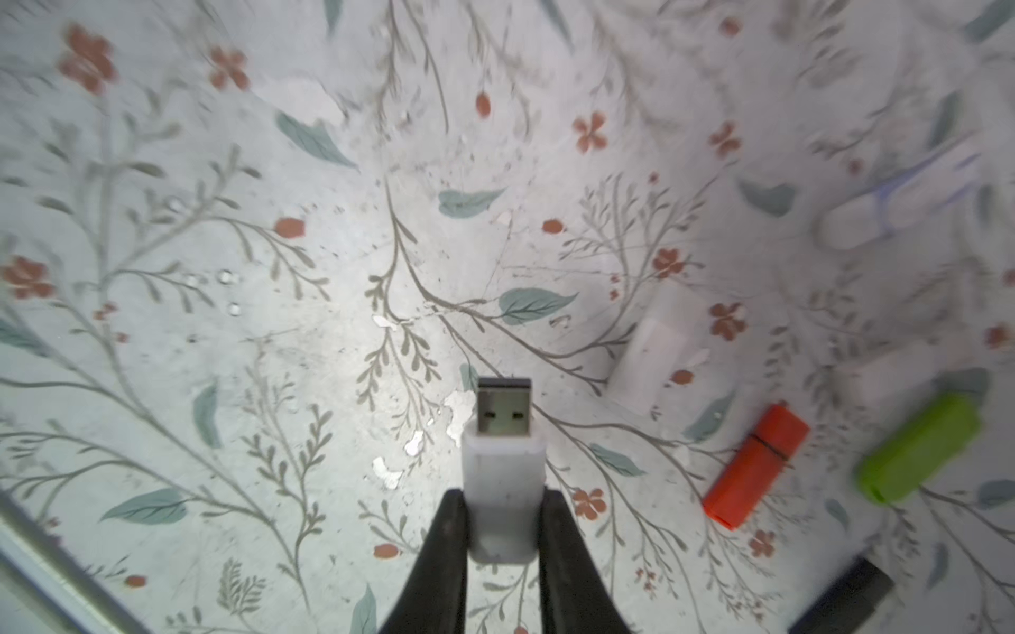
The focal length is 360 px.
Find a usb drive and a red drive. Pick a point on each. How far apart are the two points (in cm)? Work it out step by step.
Usb drive: at (502, 441), depth ≈ 8.4 cm
Red drive: at (777, 437), depth ≈ 15.2 cm
Gap in the image plane ≈ 12.0 cm
Depth gap = 15.2 - 8.4 = 6.8 cm
Total distance = √(gap in the image plane² + depth gap²) = √(12.0² + 6.8²) = 13.8 cm
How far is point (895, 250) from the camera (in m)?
0.152
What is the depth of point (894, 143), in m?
0.145
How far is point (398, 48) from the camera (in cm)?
12.8
